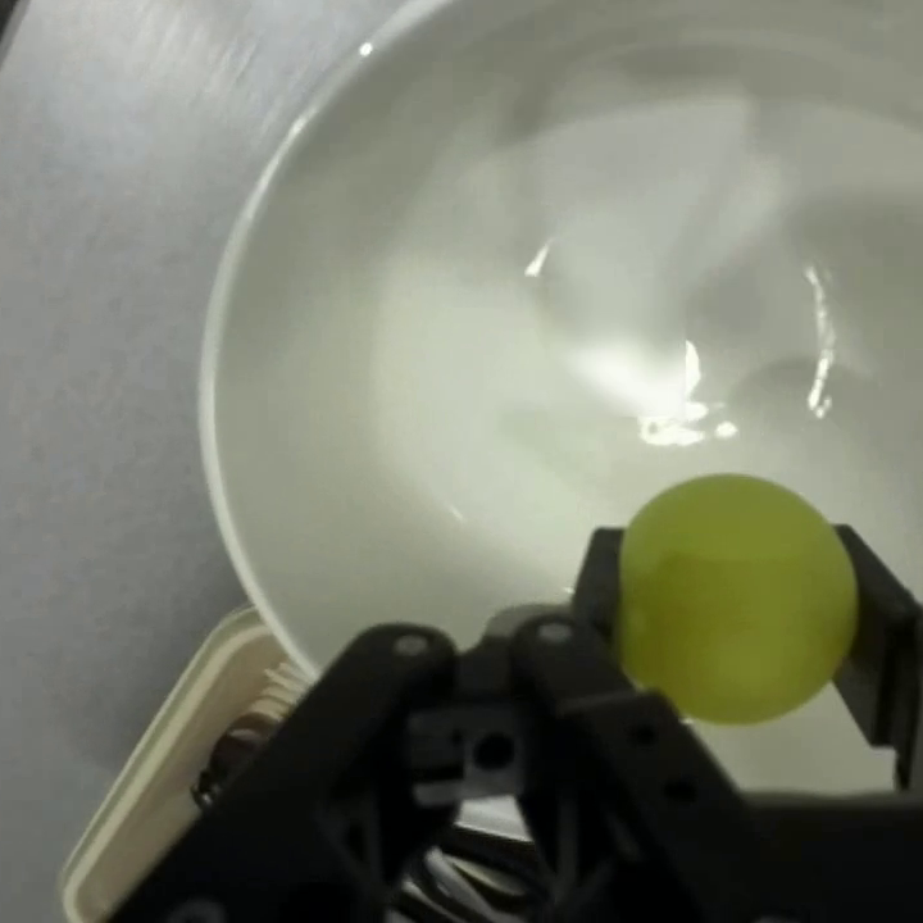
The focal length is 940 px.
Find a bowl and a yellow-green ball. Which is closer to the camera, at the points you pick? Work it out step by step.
Bowl: pixel (432, 371), depth ≈ 20.9 cm
Yellow-green ball: pixel (739, 628), depth ≈ 14.4 cm
Comparison: 14.4 < 20.9
Closer to the camera: yellow-green ball
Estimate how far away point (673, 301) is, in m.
0.21
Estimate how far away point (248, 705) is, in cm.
27.8
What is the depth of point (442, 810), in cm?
11.9
